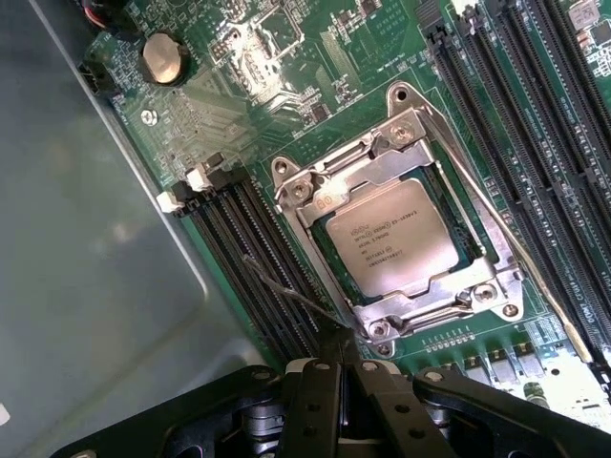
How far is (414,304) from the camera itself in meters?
0.15

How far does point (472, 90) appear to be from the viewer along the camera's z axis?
0.13m

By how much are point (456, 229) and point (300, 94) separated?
80 millimetres

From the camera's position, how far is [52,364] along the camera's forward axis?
0.12 m

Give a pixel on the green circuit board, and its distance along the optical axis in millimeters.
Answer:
(285,87), 151 millimeters

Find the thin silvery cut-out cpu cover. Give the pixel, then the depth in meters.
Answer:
(382, 167), 0.140 meters

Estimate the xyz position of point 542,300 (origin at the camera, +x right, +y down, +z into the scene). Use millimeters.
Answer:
(91, 26, 143)

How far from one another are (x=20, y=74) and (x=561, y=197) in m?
0.21

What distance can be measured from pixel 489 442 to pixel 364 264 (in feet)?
0.26

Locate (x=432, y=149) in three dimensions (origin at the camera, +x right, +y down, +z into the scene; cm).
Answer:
(4.7, -3.1, 13.8)

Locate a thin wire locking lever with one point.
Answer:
[286, 291]

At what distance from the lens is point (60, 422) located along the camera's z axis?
0.11m

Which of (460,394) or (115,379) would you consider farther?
(115,379)

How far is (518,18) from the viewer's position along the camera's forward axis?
116mm

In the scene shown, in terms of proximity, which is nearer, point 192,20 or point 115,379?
point 115,379

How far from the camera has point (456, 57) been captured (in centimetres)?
12.5

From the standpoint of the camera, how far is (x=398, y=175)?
0.14 meters

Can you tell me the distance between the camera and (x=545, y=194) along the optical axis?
0.422ft
